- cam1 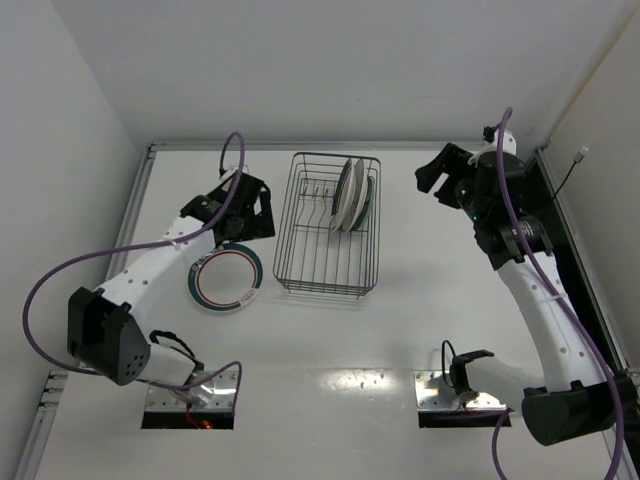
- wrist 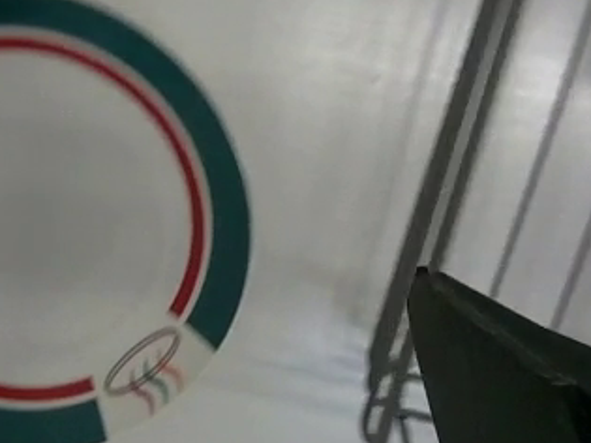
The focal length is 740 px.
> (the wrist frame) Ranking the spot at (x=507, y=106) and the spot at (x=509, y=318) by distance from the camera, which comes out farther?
The spot at (x=507, y=106) is deeper.
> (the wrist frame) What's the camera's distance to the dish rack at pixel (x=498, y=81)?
Roughly 12 inches from the viewpoint.
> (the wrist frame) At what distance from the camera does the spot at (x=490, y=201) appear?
Maybe 13 inches.
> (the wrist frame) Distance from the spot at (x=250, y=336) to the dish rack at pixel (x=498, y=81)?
Estimated: 6 inches.
